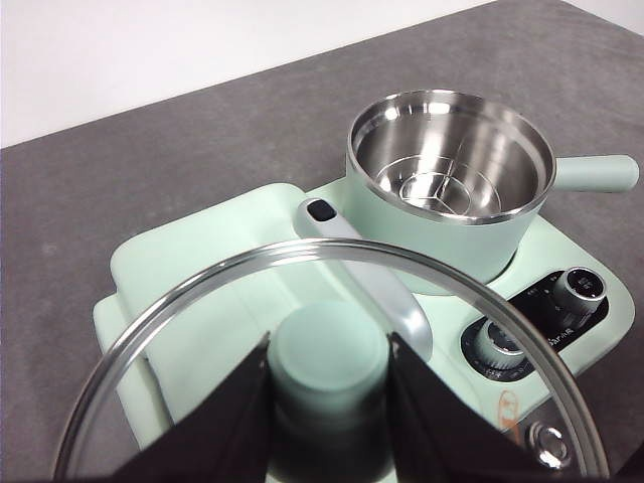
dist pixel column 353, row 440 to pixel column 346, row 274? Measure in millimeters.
225 mm
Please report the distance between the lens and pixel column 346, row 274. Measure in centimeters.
33.0 cm
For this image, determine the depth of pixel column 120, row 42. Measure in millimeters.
558 mm
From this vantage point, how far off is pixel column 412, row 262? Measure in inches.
7.3 in
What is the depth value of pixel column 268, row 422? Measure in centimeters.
9.6 cm
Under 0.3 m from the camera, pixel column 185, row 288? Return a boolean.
true
